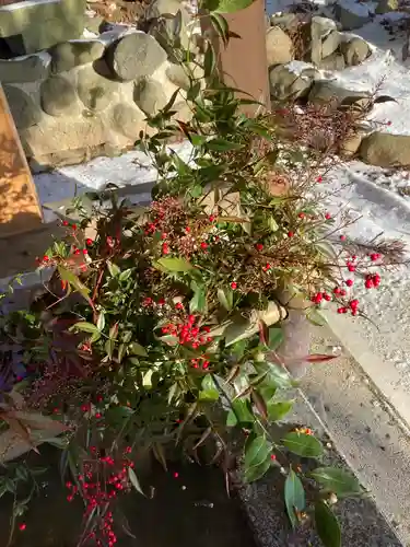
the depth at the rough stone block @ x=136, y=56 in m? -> 3.56 meters.
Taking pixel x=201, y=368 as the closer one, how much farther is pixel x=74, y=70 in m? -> 1.53 meters.
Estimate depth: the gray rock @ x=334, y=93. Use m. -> 3.91 meters.
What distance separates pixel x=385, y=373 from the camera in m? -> 2.64 meters.
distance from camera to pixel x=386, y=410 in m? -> 2.49 meters.
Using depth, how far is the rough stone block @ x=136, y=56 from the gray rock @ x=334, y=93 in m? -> 0.96 meters.
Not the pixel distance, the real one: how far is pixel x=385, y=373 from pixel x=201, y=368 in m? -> 0.82 meters.
